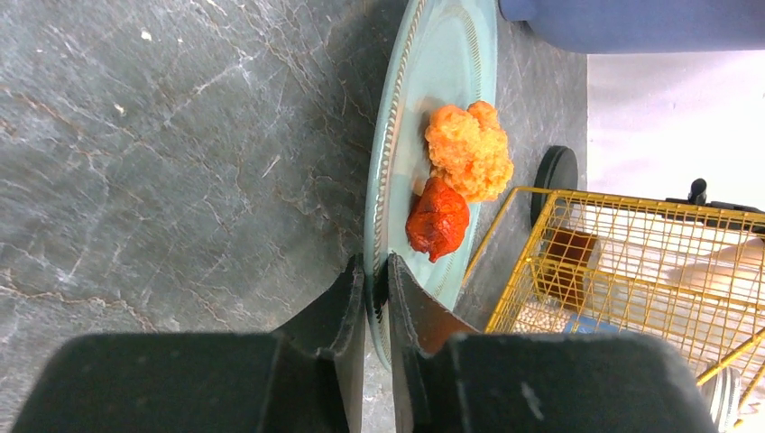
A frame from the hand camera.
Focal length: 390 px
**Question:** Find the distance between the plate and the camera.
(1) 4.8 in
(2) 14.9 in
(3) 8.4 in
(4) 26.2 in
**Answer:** 3

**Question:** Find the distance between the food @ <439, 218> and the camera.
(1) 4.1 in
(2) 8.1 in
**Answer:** 2

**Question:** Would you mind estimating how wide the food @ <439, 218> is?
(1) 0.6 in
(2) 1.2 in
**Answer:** 2

